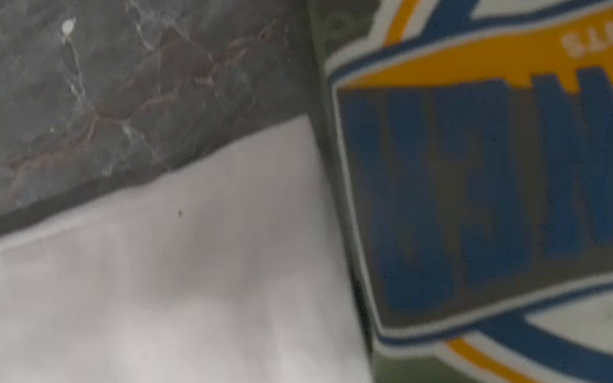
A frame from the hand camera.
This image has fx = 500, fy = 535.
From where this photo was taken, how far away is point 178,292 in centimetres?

Point 178,292 lies at roughly 13.4cm from the camera.

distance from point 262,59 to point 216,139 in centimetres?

Taking depth into account, point 262,59 and point 216,139 are 2.3cm apart.

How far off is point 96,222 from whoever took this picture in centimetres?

Along the camera's viewing axis, point 96,222 is 13.3cm out.

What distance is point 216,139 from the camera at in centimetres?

Point 216,139 has a depth from the camera of 13.6cm.

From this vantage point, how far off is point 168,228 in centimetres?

Point 168,228 lies at roughly 13.4cm from the camera.

